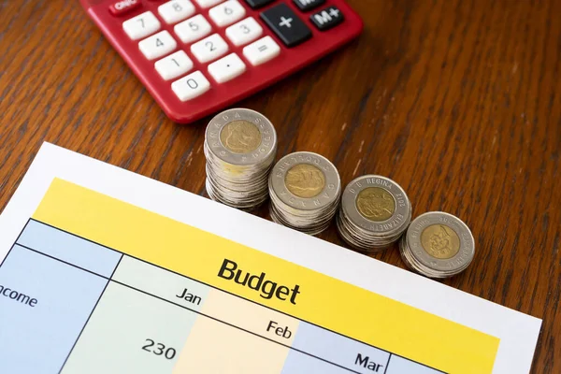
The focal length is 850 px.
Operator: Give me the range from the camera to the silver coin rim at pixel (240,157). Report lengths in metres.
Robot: Approximately 0.324 metres.
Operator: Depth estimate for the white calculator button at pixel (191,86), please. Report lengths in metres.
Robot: About 0.355 metres.
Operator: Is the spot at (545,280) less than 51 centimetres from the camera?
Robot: Yep
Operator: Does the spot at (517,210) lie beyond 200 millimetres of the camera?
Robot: Yep
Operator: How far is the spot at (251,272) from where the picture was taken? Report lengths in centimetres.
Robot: About 33.2 centimetres.
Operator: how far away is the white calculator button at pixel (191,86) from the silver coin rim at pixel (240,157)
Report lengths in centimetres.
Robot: Around 4.9 centimetres, point to point.
